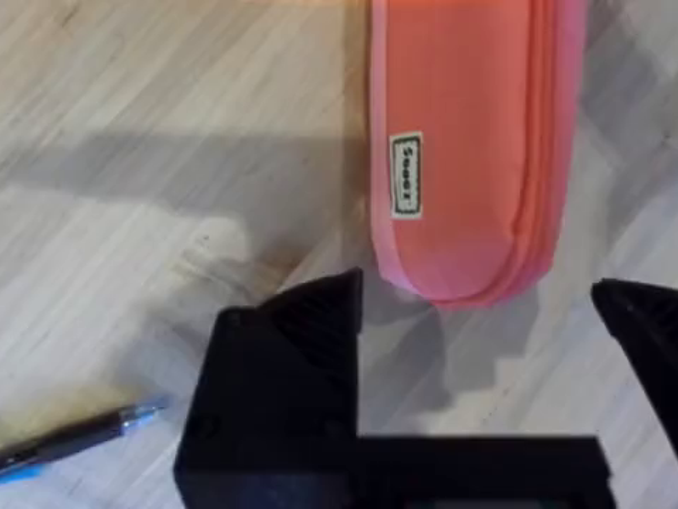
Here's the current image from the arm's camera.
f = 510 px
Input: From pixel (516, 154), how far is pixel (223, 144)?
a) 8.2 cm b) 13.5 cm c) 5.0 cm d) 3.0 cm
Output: b
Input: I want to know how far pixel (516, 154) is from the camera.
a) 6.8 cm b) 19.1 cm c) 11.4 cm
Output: b
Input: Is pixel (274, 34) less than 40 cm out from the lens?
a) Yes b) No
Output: a
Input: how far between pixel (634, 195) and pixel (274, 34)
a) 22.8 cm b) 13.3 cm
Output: a
